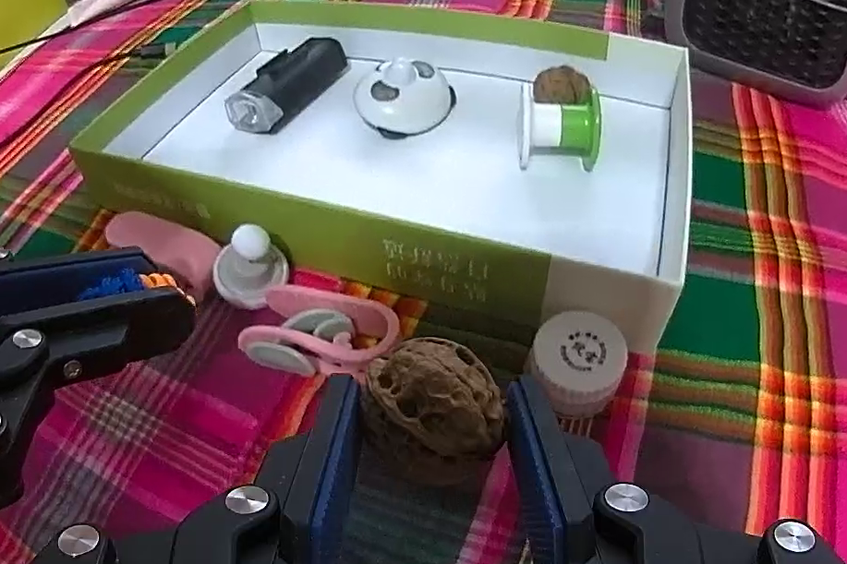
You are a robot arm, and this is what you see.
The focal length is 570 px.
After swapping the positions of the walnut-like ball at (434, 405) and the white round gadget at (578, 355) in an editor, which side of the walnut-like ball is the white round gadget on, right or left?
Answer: Left.
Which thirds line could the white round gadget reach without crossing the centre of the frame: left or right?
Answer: Right.
